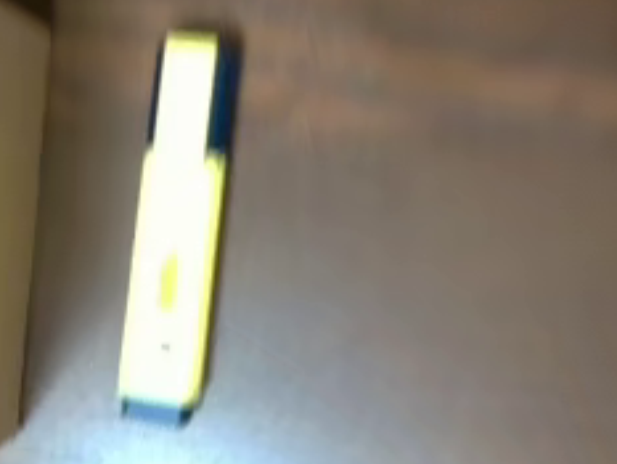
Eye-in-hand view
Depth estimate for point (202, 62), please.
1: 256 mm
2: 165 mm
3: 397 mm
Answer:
1
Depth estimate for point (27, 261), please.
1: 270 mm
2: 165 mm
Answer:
1
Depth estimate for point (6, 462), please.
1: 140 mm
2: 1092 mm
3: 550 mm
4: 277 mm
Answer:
4
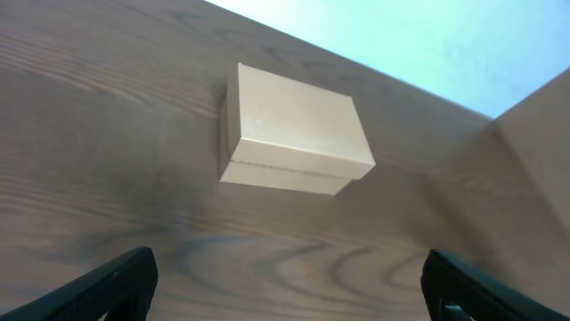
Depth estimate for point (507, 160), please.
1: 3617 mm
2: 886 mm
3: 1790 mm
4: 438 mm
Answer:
2
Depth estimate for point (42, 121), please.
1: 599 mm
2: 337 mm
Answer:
2
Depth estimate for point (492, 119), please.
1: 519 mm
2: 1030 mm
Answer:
2
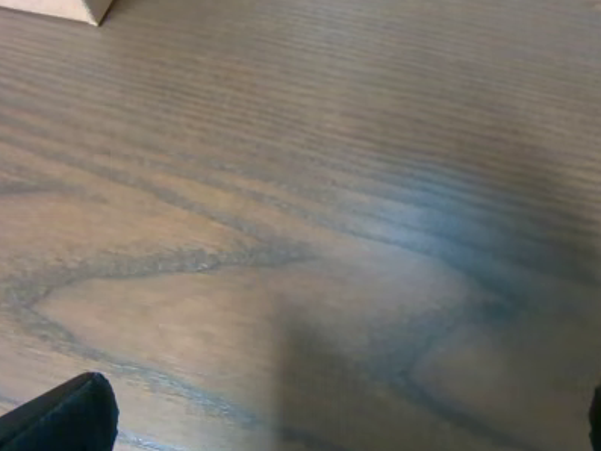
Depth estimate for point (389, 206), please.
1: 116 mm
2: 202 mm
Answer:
2
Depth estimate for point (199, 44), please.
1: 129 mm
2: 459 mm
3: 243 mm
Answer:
3
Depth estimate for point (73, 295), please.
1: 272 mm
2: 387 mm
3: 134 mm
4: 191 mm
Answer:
4
